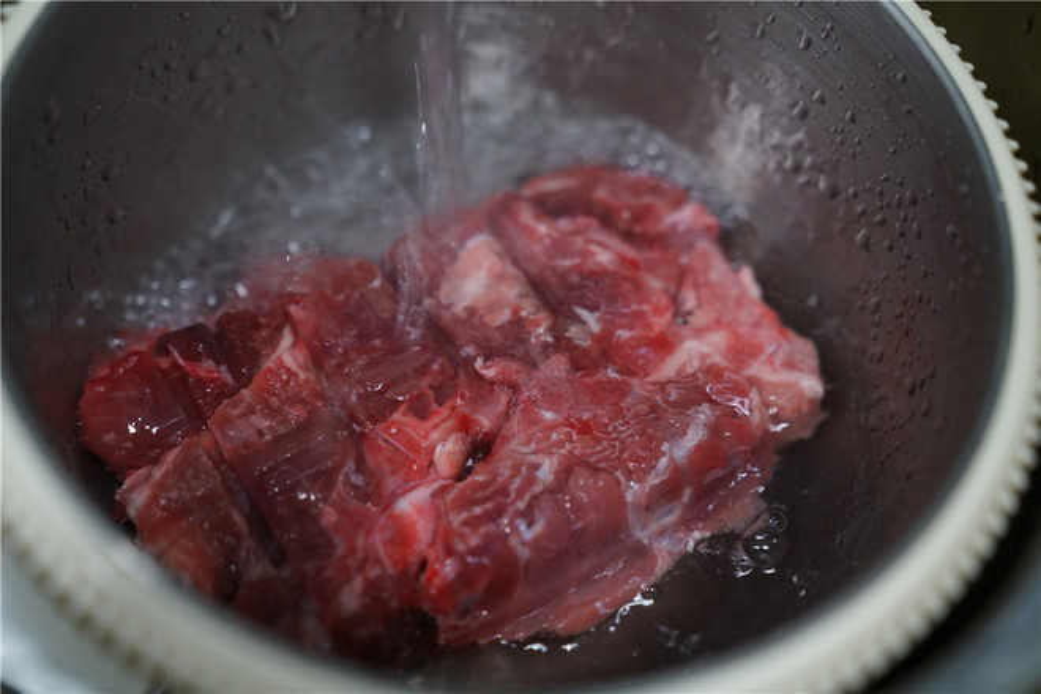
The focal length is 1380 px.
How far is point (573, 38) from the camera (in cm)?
37.2
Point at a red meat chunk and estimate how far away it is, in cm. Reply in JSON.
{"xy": [458, 418], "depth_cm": 30.3}
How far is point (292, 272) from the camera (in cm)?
32.7
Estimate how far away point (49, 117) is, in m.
0.287
